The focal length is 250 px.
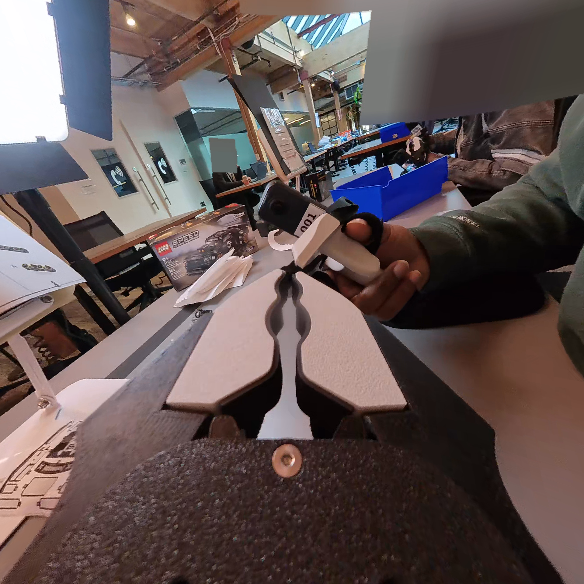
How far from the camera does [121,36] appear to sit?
4.046 m

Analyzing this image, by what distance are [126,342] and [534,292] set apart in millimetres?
649

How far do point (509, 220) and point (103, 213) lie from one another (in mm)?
3019

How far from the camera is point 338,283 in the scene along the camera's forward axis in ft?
0.757

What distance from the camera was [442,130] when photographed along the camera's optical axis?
1286 millimetres

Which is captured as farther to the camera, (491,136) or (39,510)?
(491,136)

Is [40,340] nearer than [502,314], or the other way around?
[502,314]

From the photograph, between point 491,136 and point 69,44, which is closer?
point 69,44

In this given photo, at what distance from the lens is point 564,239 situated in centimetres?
28.3

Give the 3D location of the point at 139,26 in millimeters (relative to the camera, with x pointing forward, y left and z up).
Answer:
(3963, 2467, 4297)

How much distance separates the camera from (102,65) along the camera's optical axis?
448mm

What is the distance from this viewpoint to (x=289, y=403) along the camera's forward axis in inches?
10.26

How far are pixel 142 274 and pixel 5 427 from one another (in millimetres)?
2028

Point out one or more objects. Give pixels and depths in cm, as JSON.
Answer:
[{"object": "grey table", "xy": [523, 401], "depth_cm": 19.6}]

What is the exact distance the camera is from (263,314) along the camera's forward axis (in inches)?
3.70

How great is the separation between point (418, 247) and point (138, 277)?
2397mm

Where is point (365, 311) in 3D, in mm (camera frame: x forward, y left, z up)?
(217, -65, -17)

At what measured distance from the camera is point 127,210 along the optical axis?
4.644 meters
